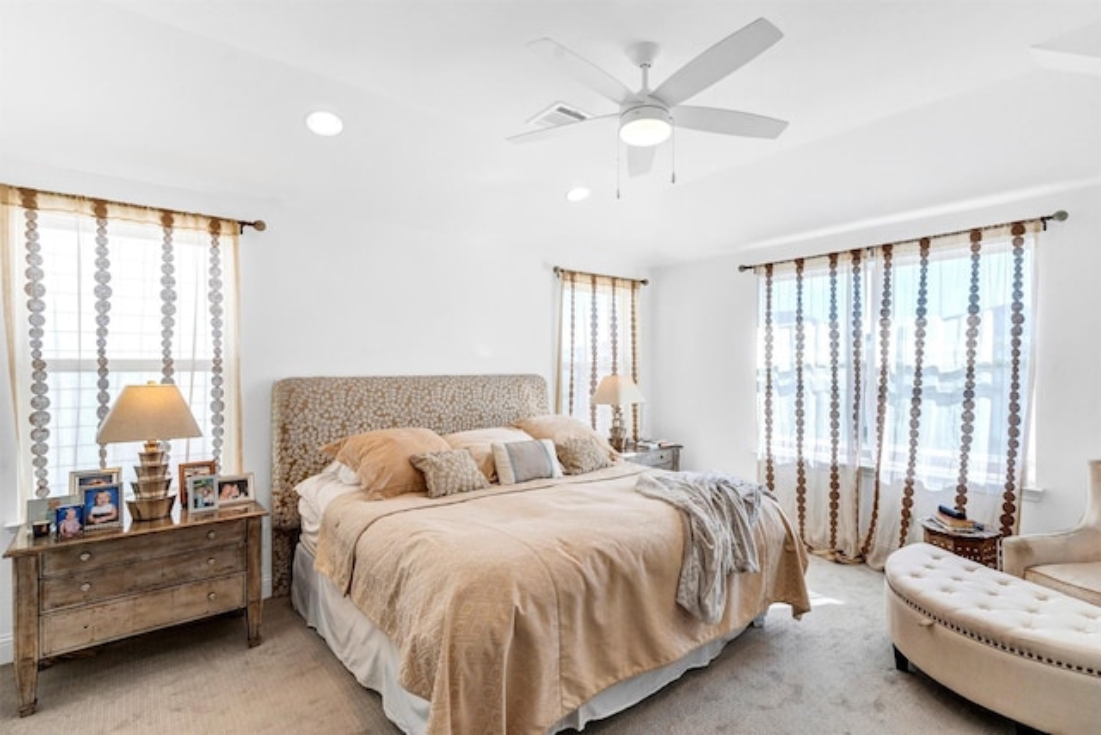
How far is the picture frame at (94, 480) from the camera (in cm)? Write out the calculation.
Edges: (68, 483), (121, 479)
Actual size ≈ 25.6 cm
Apparent size = √((121 − 68)² + (483 − 479)²) = 53 px
Focal length ≈ 530 px
Depth = focal length × actual size ÷ apparent size = 530 × 25.6 ÷ 53 = 256.0 cm
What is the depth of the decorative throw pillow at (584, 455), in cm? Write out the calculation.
Edges: (557, 457), (613, 457)
Actual size ≈ 38.2 cm
Apparent size = 613 − 557 = 56 px
Depth = focal length × actual size ÷ apparent size = 530 × 38.2 ÷ 56 = 361.5 cm
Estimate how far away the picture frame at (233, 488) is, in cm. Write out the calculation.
Edges: (217, 489), (254, 489)
Actual size ≈ 20.2 cm
Apparent size = 254 − 217 = 37 px
Depth = focal length × actual size ÷ apparent size = 530 × 20.2 ÷ 37 = 289.4 cm
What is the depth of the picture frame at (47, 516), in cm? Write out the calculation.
Edges: (26, 505), (80, 505)
Actual size ≈ 24.4 cm
Apparent size = 80 − 26 = 54 px
Depth = focal length × actual size ÷ apparent size = 530 × 24.4 ÷ 54 = 239.5 cm
